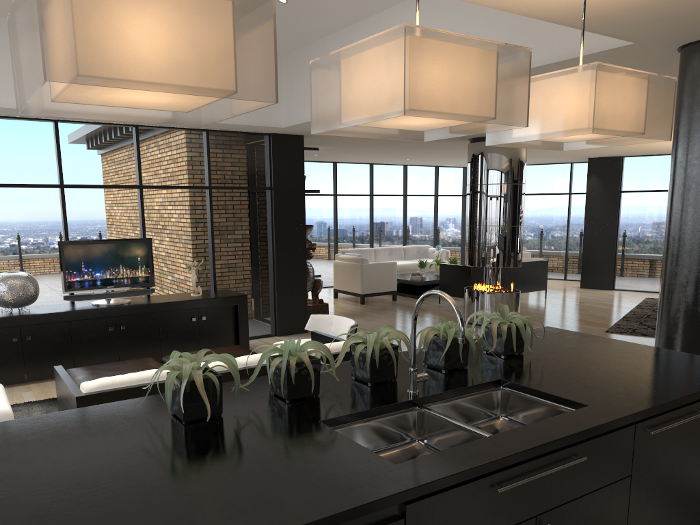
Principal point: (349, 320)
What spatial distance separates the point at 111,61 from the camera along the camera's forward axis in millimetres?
1317

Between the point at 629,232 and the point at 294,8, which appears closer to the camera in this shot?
the point at 294,8

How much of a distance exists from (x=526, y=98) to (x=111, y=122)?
605cm

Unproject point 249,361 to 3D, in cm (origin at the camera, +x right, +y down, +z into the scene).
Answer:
(-66, 28, 400)

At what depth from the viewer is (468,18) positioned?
472 cm

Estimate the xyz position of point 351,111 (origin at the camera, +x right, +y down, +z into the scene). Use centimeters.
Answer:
(1, -69, 199)

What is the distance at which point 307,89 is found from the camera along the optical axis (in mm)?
6821

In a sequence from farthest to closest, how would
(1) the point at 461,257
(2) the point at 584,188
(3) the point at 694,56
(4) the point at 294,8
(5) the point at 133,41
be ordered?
1. (1) the point at 461,257
2. (2) the point at 584,188
3. (4) the point at 294,8
4. (3) the point at 694,56
5. (5) the point at 133,41

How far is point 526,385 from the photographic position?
2418 mm

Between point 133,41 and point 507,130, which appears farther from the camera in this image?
point 507,130

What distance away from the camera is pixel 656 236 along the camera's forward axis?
12.1 m

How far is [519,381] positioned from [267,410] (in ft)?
3.43

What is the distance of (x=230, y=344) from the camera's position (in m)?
7.38

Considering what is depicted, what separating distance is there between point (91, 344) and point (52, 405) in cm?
109

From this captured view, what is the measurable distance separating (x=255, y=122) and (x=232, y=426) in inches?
232

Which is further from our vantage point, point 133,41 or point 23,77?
point 23,77

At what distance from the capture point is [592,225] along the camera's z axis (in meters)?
12.7

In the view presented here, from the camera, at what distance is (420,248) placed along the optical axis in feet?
47.4

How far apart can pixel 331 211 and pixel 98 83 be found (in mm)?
12157

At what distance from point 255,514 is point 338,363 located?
3.53ft

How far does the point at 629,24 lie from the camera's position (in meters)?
3.27

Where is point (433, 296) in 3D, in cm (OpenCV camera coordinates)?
(166, -48, 1208)

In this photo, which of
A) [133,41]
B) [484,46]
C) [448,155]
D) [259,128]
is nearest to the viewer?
[133,41]
